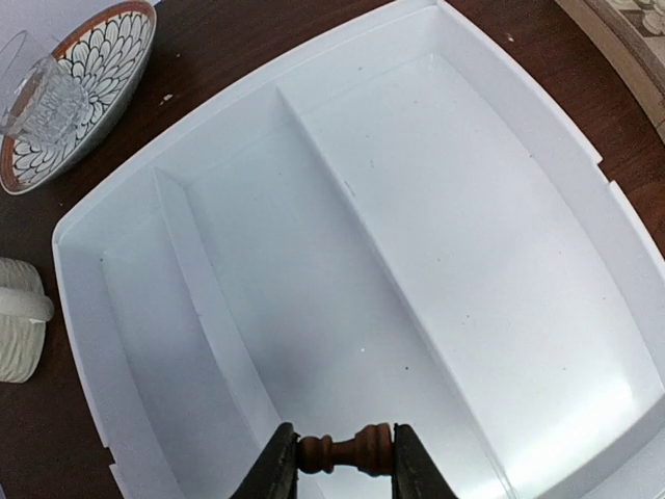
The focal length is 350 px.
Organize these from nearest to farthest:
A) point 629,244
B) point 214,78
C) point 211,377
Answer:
point 629,244 → point 211,377 → point 214,78

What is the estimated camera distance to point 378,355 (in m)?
0.155

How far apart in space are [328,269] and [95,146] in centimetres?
21.1

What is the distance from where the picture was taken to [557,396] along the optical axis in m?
0.135

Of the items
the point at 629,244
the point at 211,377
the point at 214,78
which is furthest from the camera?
the point at 214,78

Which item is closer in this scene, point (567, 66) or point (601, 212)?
point (601, 212)

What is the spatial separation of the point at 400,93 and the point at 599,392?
0.192m

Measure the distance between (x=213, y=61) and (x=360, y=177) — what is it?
0.161 m

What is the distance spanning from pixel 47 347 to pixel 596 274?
14.29 inches

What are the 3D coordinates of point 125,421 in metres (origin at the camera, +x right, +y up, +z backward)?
(-0.115, -0.086, -0.148)

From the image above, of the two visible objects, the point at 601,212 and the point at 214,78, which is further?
the point at 214,78

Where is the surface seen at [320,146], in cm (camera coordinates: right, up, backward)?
(-1.2, 6.2, -18.3)

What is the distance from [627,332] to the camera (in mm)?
133

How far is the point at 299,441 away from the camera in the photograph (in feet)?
0.291

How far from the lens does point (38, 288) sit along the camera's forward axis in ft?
0.650

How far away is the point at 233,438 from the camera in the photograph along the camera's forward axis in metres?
0.158

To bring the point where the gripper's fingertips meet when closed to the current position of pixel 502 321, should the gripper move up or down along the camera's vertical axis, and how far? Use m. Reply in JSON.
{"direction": "up", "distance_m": 0.025}

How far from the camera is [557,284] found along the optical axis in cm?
14.6

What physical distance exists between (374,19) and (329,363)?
178 mm

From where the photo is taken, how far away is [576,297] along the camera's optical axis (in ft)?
0.469

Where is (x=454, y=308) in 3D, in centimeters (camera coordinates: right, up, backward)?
(5.2, -2.2, -15.3)

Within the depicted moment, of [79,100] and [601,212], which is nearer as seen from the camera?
[601,212]

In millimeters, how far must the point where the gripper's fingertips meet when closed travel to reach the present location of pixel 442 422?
70

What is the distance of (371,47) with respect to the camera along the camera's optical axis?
0.549 feet

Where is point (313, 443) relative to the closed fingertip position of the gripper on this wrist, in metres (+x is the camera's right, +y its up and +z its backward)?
(-0.009, 0.003, 0.006)

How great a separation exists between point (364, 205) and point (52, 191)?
27.6 cm

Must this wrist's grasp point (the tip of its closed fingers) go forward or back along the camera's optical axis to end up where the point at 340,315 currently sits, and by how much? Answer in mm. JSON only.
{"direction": "forward", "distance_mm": 70}
